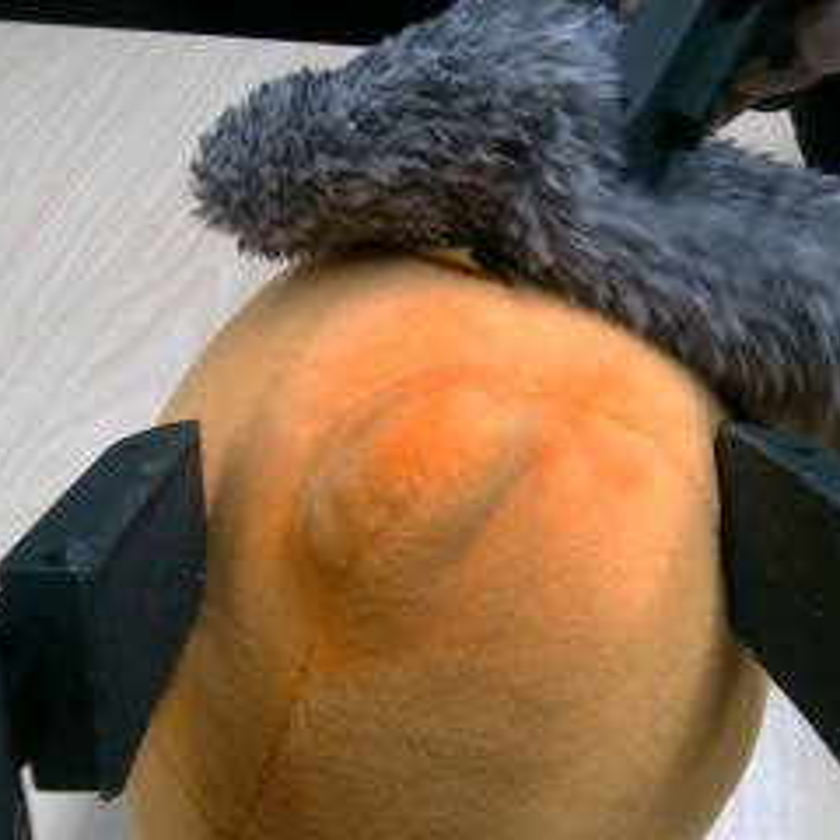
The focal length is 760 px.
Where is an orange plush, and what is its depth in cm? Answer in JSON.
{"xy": [467, 673], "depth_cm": 8.9}
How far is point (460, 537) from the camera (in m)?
0.087
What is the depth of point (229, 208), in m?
0.112
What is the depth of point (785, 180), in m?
0.107
